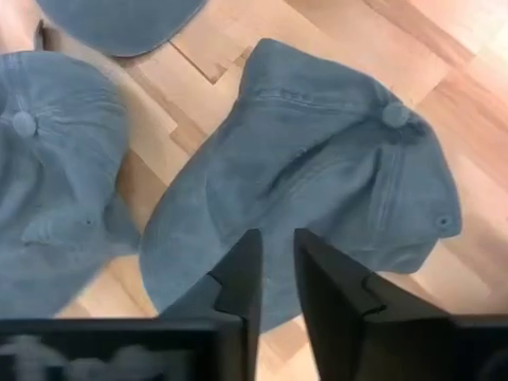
In pixel coordinates, is x of the cap seen at column 123, row 26 minus x of the top button seen at column 396, row 111 positive or negative?
=> Negative
If the centre marker had to be moved to sit on the top button seen at column 396, row 111, should the marker go left or right?
=> Right
To centre the cap seen at column 123, row 26 in the shot, which way should the camera pan, left or right?
=> Left
